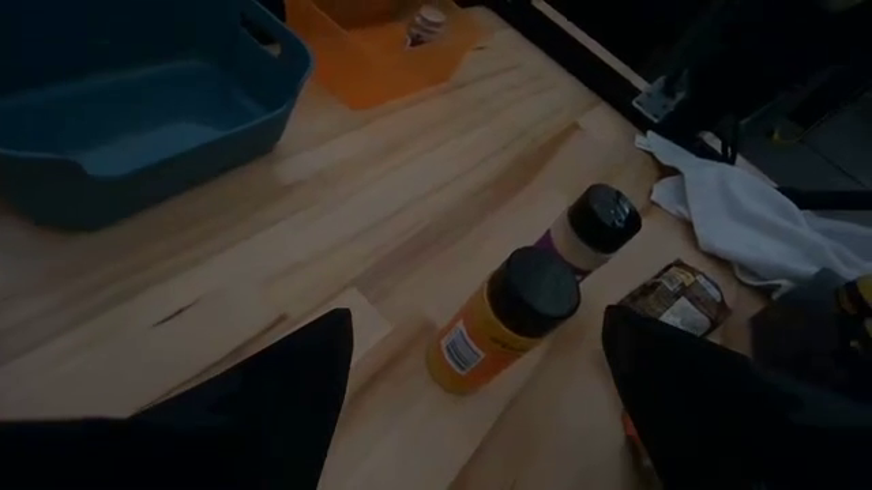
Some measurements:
First claim: the brown packet located at 679,297 is not nearer the camera than the dark lid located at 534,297. Second claim: the dark lid is not nearer the camera than the brown packet located at 679,297. Which is mistaken, the second claim or the first claim? the second claim
Hand placement for shoving the brown packet located at 679,297 toward the gripper: left or right side of it, from the camera's view? right
Considering only the dark lid and the brown packet located at 679,297, is the dark lid in the background or the foreground? the foreground
If you stood where the camera is, facing the same way, which way, left or right, would you turn your head to look straight at the brown packet located at 679,297? right
